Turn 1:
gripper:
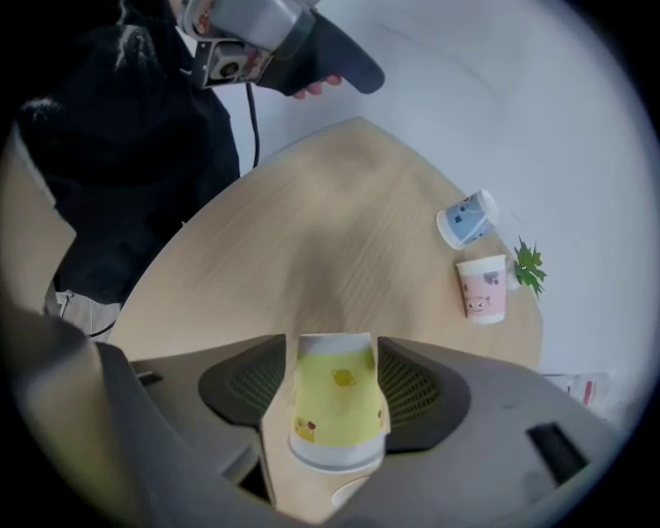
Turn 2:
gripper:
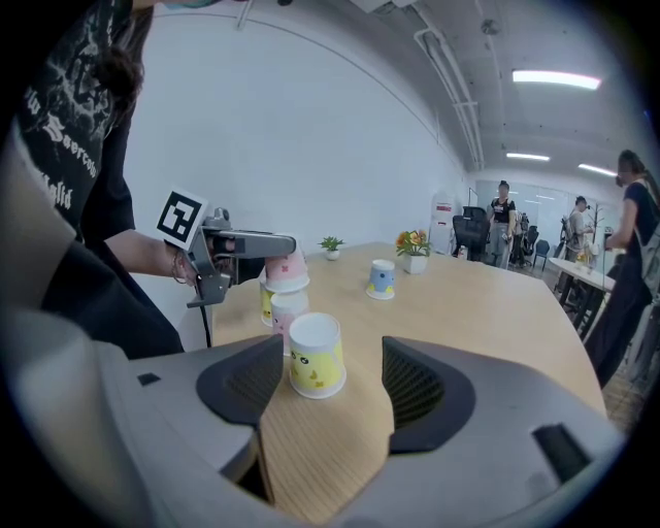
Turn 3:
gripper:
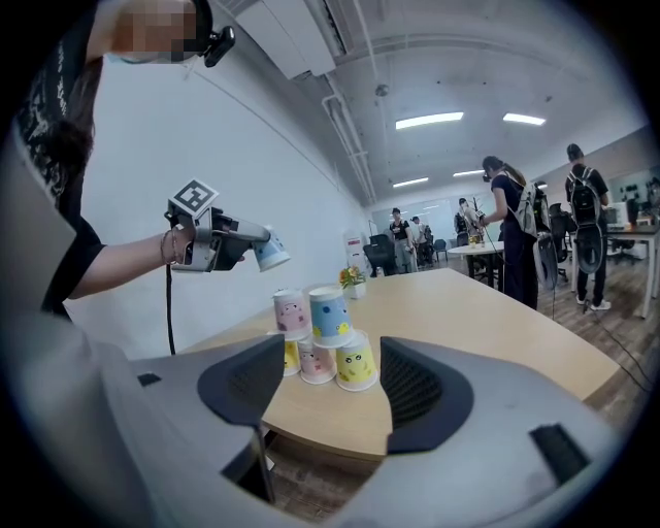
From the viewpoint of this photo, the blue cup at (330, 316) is 218 mm away.
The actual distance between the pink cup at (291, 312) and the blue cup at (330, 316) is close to 80 mm.
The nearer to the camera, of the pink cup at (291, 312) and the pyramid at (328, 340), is the pyramid.
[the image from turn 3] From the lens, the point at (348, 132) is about 2163 mm away.
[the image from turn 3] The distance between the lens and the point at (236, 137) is 739 mm.
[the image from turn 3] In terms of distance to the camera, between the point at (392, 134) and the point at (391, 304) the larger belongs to the point at (392, 134).
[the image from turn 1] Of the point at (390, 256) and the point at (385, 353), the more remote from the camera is the point at (390, 256).
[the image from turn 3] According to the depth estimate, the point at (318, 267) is 1522 mm from the camera.
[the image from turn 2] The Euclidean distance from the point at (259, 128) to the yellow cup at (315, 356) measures 839 mm.
